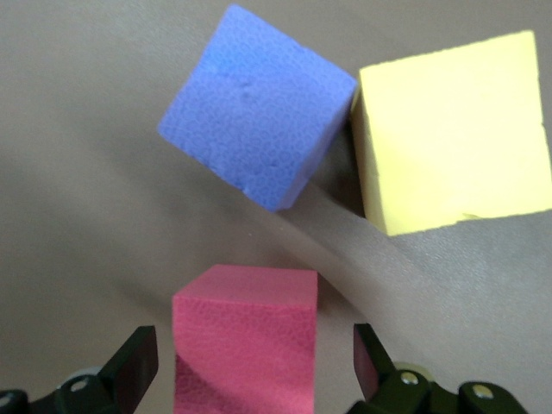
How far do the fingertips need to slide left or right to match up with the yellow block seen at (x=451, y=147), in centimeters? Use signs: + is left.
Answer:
-7.3
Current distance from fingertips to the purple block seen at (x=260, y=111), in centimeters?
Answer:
10.4
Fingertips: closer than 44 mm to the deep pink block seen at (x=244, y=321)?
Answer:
yes
